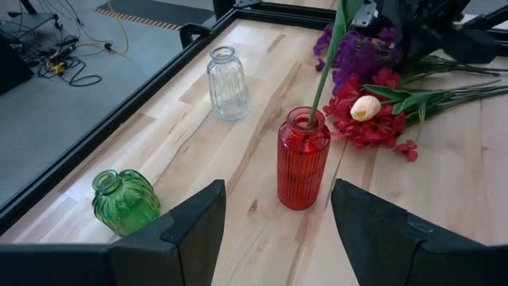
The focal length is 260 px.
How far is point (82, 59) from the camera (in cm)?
228.4
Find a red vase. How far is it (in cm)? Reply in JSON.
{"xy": [304, 141], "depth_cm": 23.7}
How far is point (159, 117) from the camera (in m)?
0.45
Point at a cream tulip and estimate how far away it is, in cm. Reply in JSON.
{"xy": [366, 108], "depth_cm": 33.8}
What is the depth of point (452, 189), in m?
0.32
